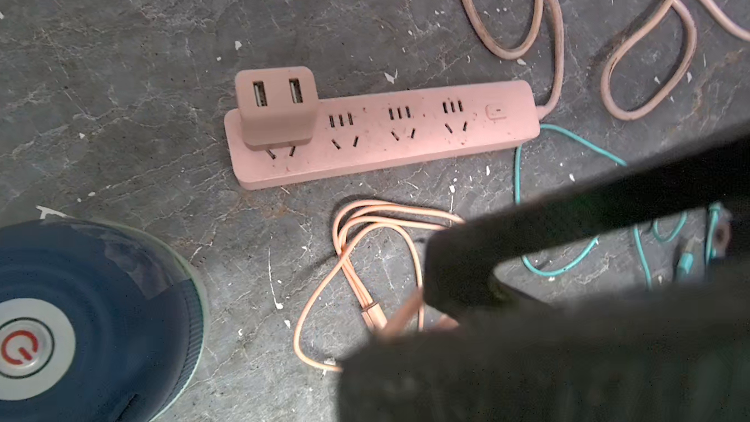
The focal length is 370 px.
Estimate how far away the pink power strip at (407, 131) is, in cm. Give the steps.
True span ≈ 22.5 cm
Edges: (229, 151), (537, 117)
Apparent span = √((537 − 229)² + (151 − 117)²) = 310 px
Distance = focal length × true span ÷ apparent span = 370 × 22.5 ÷ 310 = 26.9 cm
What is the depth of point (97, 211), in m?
0.226
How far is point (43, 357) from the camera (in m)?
0.119
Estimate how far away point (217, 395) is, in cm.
23.4
